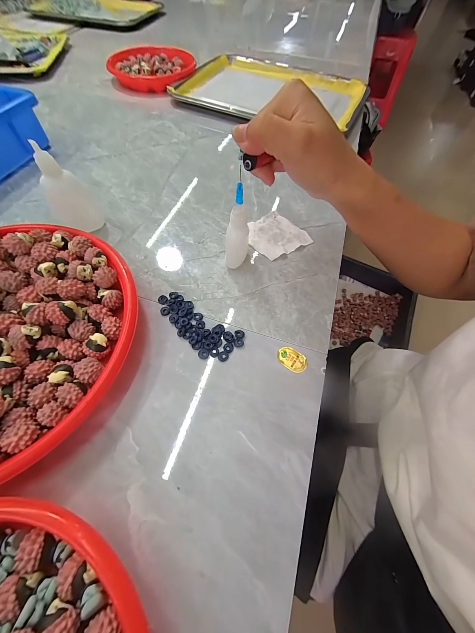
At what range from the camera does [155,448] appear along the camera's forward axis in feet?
0.569

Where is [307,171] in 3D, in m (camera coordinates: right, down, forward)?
(0.053, -0.111, 0.178)

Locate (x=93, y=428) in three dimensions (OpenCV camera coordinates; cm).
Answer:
(-11.1, 8.6, 17.8)

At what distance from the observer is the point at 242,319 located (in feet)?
0.752

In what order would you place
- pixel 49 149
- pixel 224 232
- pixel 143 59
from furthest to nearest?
1. pixel 143 59
2. pixel 49 149
3. pixel 224 232

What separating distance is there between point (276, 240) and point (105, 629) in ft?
1.047

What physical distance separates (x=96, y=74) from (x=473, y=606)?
0.902 m

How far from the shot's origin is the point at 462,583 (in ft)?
0.507

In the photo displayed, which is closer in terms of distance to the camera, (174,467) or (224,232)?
(174,467)

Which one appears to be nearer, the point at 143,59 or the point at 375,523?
the point at 375,523

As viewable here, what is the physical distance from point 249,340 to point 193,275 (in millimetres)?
96

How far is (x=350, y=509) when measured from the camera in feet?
0.869

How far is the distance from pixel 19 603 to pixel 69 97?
27.44 inches

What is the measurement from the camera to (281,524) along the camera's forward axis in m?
0.155

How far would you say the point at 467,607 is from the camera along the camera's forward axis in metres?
0.149

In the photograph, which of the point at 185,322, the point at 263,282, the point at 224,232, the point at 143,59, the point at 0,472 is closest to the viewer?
the point at 0,472

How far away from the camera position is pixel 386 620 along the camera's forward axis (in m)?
0.229

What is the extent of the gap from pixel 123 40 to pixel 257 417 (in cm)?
100.7

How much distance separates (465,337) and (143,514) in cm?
30.1

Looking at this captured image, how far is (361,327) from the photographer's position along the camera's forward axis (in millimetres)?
1119

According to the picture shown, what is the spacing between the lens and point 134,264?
0.258m

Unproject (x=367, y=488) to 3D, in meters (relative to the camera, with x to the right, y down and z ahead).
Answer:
(0.147, 0.194, 0.262)

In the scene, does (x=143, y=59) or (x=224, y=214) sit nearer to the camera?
(x=224, y=214)
